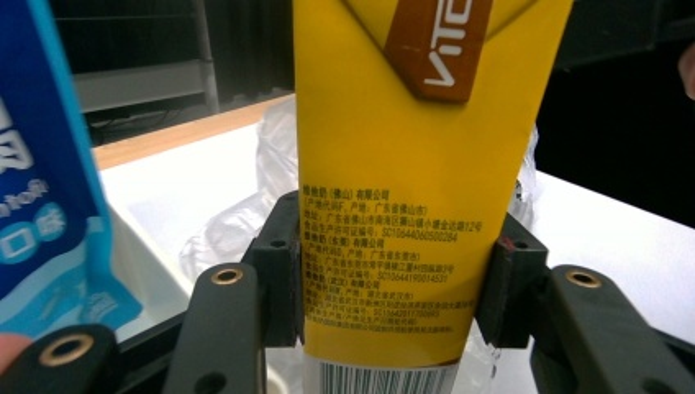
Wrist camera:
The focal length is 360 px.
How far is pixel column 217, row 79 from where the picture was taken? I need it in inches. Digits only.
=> 66.4
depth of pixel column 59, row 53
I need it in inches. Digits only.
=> 5.7
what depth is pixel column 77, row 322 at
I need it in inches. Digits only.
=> 7.0
